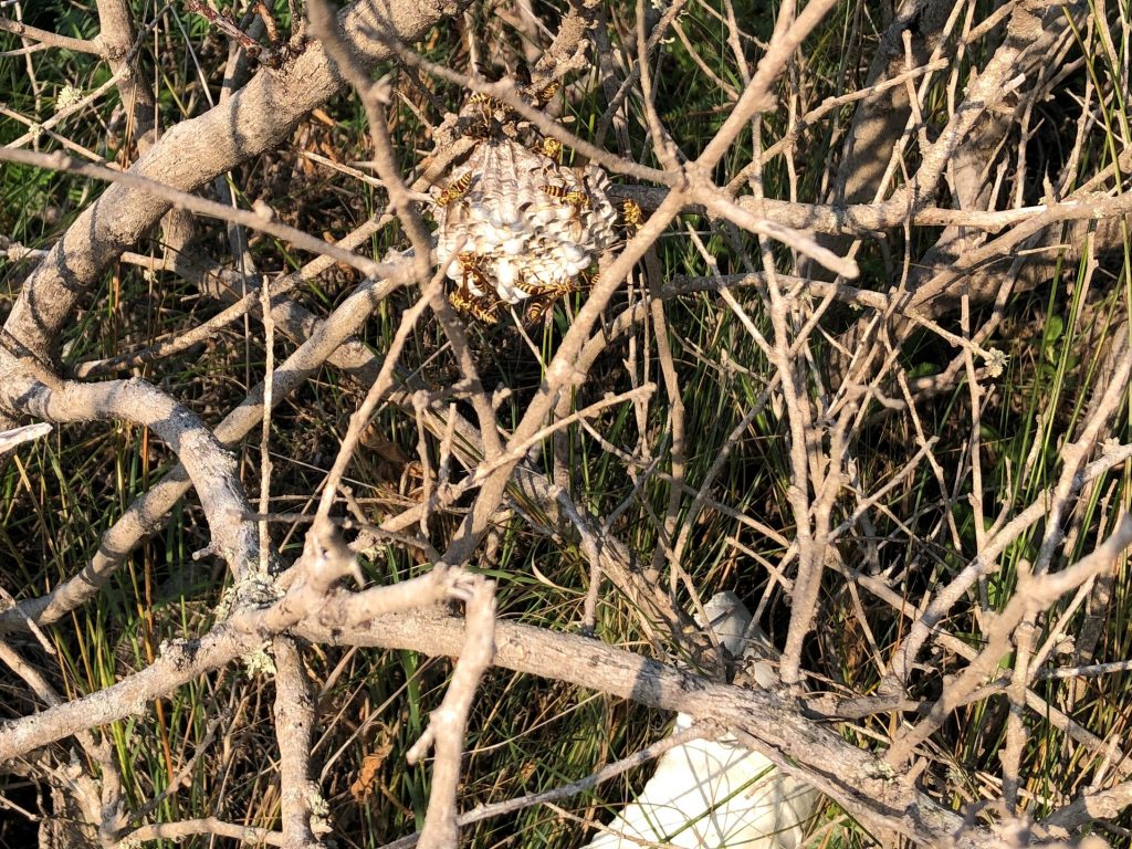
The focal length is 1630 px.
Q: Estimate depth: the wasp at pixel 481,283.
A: Roughly 18.8 inches.
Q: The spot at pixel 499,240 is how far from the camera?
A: 18.1 inches, roughly.
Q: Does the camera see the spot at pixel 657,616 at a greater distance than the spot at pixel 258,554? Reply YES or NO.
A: YES
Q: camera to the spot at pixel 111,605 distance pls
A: It's about 25.2 inches away.
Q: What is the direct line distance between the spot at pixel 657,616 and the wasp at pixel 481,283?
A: Around 6.3 inches, point to point.
